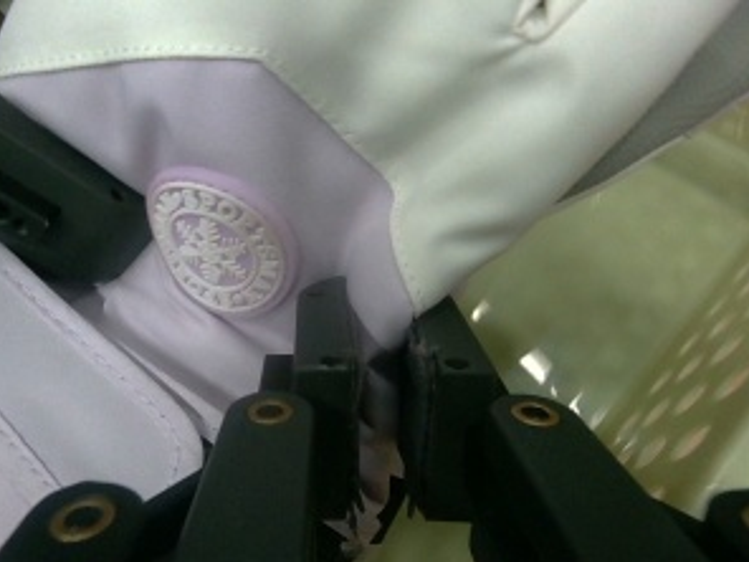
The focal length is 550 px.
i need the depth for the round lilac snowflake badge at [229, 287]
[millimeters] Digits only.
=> 95
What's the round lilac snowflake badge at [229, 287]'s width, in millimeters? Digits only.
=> 27
